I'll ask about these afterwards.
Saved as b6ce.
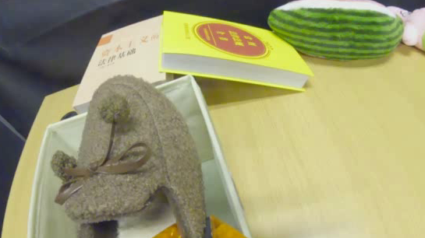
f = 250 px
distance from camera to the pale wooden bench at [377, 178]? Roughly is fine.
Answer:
29 cm
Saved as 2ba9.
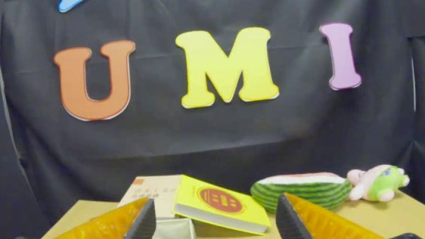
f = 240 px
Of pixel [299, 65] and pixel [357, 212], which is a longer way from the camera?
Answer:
pixel [299, 65]
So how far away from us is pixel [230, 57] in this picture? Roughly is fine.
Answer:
88 cm
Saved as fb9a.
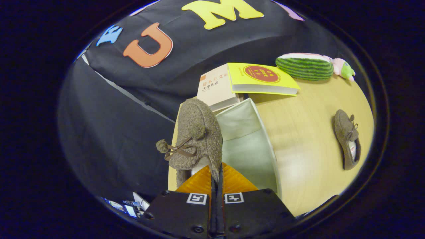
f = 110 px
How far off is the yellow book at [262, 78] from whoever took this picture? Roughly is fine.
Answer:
32 cm
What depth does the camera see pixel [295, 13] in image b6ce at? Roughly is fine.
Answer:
43 cm
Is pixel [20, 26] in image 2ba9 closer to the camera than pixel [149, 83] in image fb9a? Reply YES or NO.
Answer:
NO
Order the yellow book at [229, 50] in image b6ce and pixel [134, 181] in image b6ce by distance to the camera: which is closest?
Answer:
pixel [134, 181] in image b6ce
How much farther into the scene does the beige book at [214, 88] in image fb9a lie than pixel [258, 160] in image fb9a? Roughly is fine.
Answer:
10 cm
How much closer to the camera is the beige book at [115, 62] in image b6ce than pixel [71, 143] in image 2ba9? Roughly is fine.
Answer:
44 cm
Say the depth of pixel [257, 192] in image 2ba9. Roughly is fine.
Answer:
71 cm
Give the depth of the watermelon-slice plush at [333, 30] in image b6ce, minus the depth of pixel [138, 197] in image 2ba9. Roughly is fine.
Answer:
-21 cm
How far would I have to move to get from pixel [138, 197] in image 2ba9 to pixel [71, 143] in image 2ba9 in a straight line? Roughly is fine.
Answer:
44 cm
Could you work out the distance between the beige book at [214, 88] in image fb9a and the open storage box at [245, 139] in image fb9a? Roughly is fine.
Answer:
24 cm
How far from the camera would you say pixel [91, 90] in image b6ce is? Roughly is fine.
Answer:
37 cm
